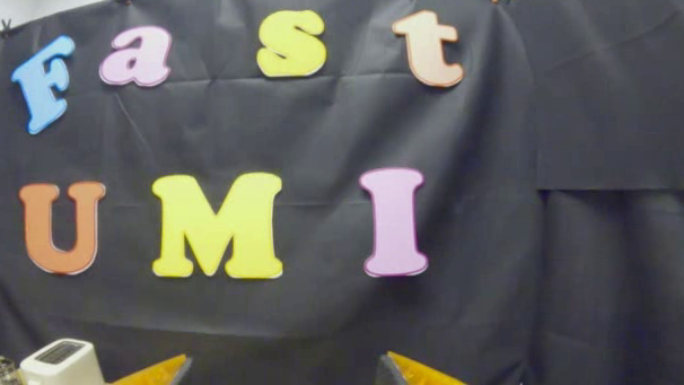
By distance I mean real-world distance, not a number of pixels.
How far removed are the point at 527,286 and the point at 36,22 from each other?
187.5 centimetres

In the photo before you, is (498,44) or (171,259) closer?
(171,259)

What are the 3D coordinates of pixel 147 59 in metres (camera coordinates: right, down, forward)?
(-0.566, -0.476, 0.915)

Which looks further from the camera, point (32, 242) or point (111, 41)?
point (111, 41)

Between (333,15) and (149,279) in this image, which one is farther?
(333,15)

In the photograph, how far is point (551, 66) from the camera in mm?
868

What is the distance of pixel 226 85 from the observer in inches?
36.56

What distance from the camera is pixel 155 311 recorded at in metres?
0.83

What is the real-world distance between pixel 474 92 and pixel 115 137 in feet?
3.36

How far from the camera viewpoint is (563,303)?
80.3 centimetres

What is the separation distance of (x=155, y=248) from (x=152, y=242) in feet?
0.07

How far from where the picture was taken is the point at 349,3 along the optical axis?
997 mm

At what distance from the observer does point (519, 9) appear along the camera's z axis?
3.136 ft

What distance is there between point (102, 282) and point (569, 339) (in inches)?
50.62

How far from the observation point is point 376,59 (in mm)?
969

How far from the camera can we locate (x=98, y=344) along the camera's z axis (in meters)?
0.78

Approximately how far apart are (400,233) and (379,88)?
0.44m

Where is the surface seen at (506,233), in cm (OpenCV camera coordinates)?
(46.2, 11.7, 93.4)

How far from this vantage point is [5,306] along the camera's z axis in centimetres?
68.8

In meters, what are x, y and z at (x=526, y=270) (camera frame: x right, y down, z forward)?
(0.540, 0.237, 0.928)

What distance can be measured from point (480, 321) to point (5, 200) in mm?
1448
